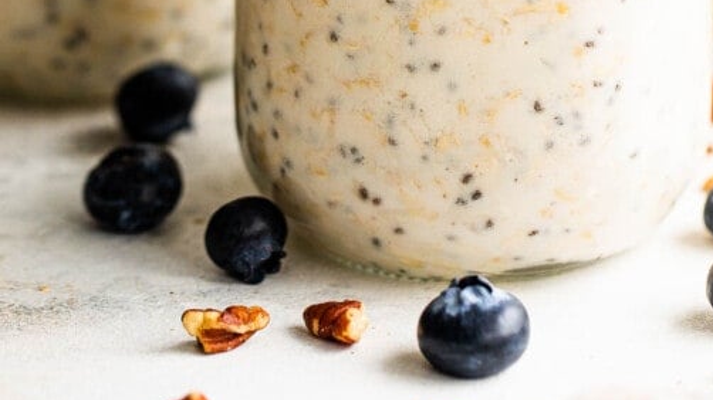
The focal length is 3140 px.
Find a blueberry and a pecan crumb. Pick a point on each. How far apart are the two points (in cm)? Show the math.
Blueberry: pixel (473, 329), depth ≈ 51.5 cm
Pecan crumb: pixel (223, 326), depth ≈ 52.9 cm
Gap in the image plane ≈ 4.2 cm
Depth gap = 52.9 - 51.5 = 1.4 cm
Distance = sqrt(gap in the image plane^2 + depth gap^2) = sqrt(4.2^2 + 1.4^2) = 4.4 cm
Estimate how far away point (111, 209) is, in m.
0.563
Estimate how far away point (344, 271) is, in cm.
55.3
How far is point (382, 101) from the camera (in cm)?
52.9
